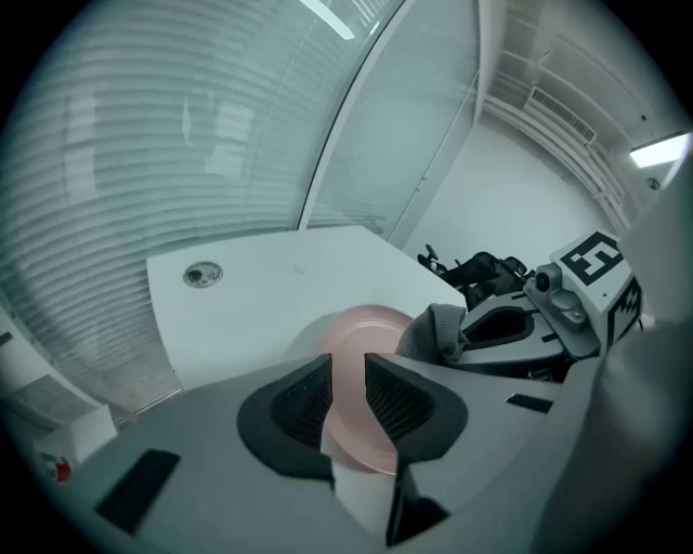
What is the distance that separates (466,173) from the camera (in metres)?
1.667

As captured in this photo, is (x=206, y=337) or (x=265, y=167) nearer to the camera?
(x=206, y=337)

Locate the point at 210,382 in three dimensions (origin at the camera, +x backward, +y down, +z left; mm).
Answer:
(-123, 113, 144)

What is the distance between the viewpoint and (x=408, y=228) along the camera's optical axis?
6.035 feet

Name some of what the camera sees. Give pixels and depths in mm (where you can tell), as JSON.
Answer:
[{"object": "pink plate", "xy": [363, 335], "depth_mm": 255}, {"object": "round cable grommet", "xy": [201, 275]}, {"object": "cloth", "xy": [433, 331], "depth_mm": 101}, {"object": "white table", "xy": [260, 291], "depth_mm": 248}]

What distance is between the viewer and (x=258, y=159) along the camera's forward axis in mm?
269

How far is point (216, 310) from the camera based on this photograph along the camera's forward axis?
0.615 ft

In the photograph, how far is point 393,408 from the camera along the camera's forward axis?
0.071m

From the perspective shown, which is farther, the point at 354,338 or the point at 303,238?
the point at 303,238

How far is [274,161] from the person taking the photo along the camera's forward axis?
0.300 m

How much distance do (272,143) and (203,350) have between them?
38.1cm

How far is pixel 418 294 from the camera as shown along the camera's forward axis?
1.501ft

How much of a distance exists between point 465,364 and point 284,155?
460 mm

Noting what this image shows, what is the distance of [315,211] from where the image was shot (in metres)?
0.504

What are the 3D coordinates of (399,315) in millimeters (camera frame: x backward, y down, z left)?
(-296, 75, -97)

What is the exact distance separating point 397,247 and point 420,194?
76.7 centimetres

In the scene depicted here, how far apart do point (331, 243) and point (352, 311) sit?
0.283 metres

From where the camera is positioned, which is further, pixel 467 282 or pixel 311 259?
pixel 467 282
